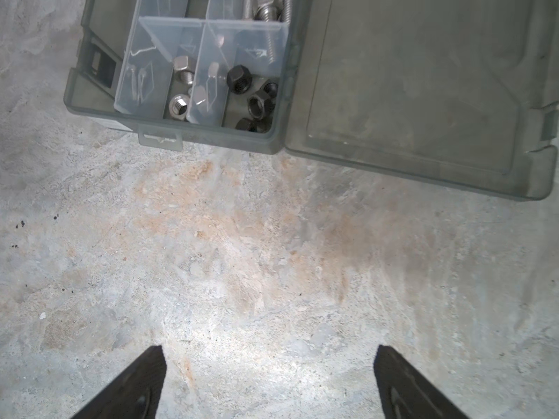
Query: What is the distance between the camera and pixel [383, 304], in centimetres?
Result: About 20 centimetres.
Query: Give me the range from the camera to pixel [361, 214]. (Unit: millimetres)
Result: About 212 millimetres.
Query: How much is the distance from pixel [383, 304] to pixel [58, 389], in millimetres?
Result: About 346 millimetres.
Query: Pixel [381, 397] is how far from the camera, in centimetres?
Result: About 8 centimetres.
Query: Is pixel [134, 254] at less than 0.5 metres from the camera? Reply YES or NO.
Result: YES.
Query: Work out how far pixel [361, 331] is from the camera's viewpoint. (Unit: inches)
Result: About 8 inches.
